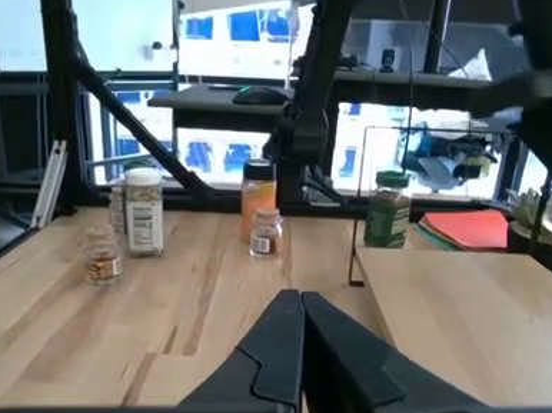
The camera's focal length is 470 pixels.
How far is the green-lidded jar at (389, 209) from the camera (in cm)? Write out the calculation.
Real size ~ 5.1 cm
Edge pixels: (369, 207), (409, 212)
Size in the image = sqrt((409 - 369)**2 + (212 - 207)**2) = 40 px
Distance from the camera = focal length * real size / size in the image = 470 * 5.1 / 40 = 59.9 cm
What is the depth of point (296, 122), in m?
0.69
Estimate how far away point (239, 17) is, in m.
3.05
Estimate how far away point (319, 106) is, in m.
0.68
